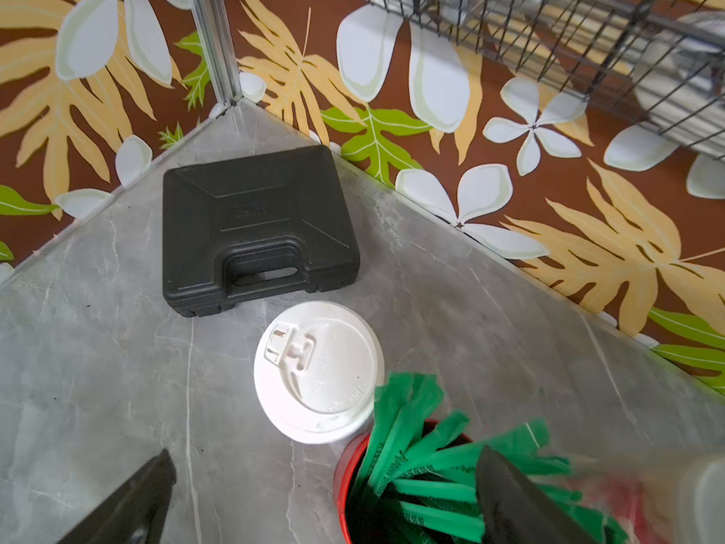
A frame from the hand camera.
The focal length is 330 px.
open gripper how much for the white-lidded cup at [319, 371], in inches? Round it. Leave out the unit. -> 3
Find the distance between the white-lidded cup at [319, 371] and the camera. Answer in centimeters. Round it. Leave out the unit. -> 21
